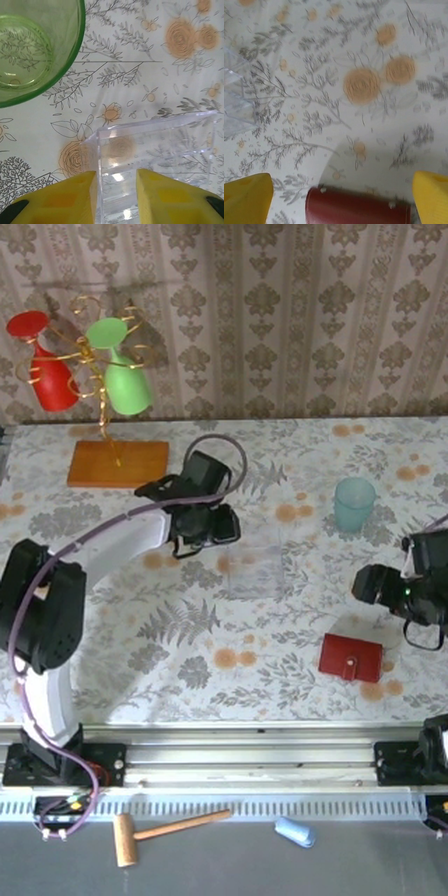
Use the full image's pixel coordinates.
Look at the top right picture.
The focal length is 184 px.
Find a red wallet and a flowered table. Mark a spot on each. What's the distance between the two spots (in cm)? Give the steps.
Red wallet: pixel (358, 211), depth ≈ 17.0 cm
Flowered table: pixel (433, 116), depth ≈ 16.6 cm
Difference across the image ≈ 11.2 cm
Depth difference = 17.0 - 16.6 = 0.4 cm
Straight-line distance = √(difference across the image² + depth difference²) = √(11.2² + 0.4²) = 11.2 cm
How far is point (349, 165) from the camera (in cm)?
19.8
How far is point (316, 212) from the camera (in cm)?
18.4
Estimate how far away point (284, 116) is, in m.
0.23
